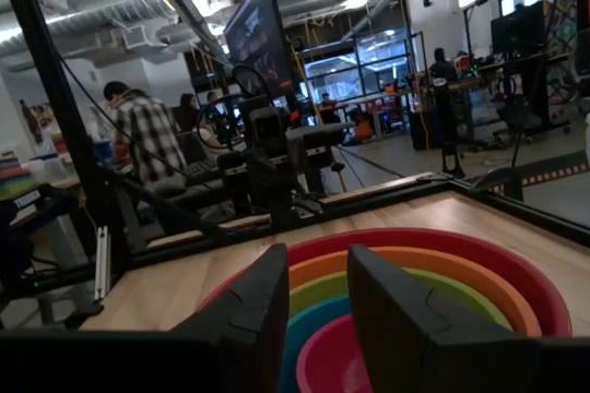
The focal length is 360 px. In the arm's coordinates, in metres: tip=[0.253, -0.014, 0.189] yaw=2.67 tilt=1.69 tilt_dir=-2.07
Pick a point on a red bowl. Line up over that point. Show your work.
Red bowl: at (330, 370)
Spot straight below the gripper: below the picture
Error right in the picture ≈ -0.009 m
Error up in the picture ≈ 0.141 m
Picture right, in the arm's axes = (cos(yaw), sin(yaw)) = (cos(2.67), sin(2.67)) = (-0.891, 0.454)
Picture up, in the arm's axes = (-sin(yaw), cos(yaw)) = (-0.454, -0.891)
Move = error right * picture right + error up * picture up = -0.009 * (-0.891, 0.454) + 0.141 * (-0.454, -0.891) = (-0.056, -0.130) m
New position = tip + move = (0.253, -0.014) + (-0.056, -0.130) = (0.197, -0.144) m
Distance to move = sqrt((-0.056)^2 + (-0.130)^2) = 0.142 m
Already lined up (within 0.02 m)? 0.142 >= 0.02, so no
